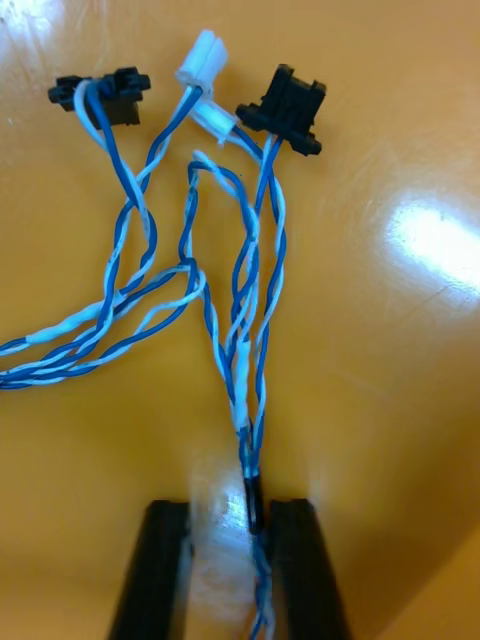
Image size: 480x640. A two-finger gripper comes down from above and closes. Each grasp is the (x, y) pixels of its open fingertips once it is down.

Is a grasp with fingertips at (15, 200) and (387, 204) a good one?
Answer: Yes

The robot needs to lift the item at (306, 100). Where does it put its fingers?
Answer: [[14, 198], [402, 171]]

